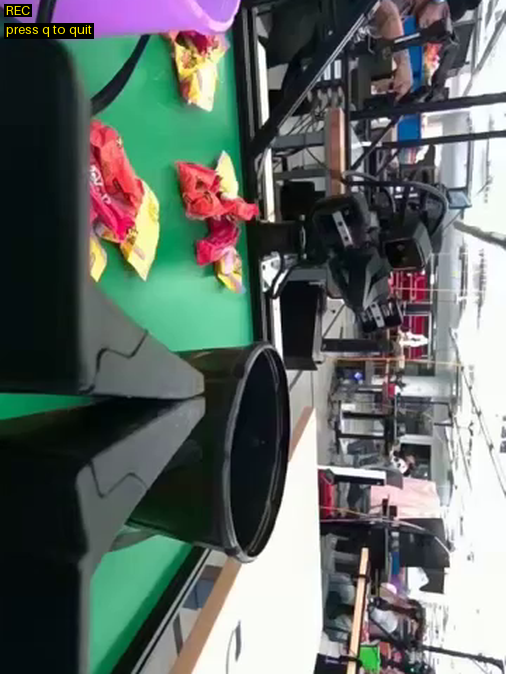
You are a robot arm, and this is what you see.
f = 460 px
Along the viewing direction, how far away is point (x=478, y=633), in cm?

426 cm

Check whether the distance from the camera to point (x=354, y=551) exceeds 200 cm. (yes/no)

Yes

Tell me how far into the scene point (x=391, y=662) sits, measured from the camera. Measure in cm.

280 cm

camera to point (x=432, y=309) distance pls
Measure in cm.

491 cm

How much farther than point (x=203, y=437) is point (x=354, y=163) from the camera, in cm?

191 cm

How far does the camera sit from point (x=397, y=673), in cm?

281 cm

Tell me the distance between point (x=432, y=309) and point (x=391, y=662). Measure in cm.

334 cm

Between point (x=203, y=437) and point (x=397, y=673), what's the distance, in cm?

339 cm

